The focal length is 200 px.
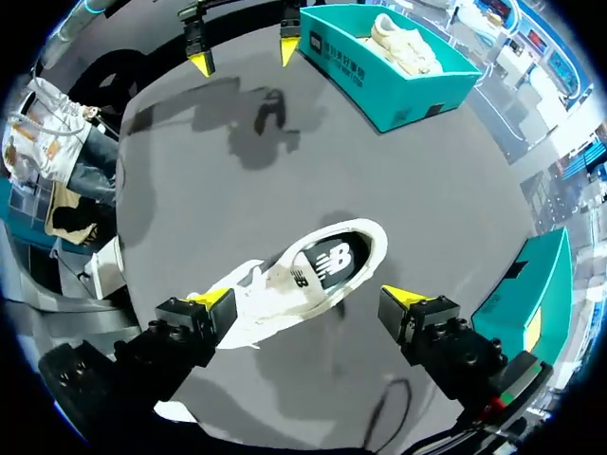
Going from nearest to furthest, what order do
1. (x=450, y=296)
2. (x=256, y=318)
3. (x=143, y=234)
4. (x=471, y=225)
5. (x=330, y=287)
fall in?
(x=256, y=318), (x=330, y=287), (x=450, y=296), (x=471, y=225), (x=143, y=234)

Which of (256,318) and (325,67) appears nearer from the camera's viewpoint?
(256,318)

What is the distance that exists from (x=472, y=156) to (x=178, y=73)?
2.949 feet

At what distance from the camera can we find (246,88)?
390 millimetres

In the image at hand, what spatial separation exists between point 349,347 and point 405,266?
0.508 feet

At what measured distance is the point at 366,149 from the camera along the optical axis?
337mm

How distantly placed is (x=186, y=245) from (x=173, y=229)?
1.84 inches

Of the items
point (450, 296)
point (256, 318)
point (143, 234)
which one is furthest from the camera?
point (143, 234)

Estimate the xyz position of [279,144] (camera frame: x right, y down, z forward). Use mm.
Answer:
(-48, -135, 346)

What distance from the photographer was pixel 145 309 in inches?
11.00

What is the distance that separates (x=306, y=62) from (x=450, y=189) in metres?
0.455

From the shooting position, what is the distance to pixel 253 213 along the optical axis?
1.043 ft

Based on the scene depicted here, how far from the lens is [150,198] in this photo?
335 mm

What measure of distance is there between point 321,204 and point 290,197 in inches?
1.96

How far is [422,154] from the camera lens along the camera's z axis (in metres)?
0.331

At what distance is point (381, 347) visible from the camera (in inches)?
10.10

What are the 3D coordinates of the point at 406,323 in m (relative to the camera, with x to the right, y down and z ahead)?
(0.043, 0.045, 0.071)

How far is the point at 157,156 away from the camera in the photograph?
1.181ft

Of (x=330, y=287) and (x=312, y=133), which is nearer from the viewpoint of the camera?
(x=330, y=287)

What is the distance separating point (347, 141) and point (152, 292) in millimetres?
474

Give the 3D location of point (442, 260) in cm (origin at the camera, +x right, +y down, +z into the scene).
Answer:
(23.6, 7.1, 28.5)

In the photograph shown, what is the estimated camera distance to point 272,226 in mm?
312

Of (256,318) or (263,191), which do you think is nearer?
(256,318)
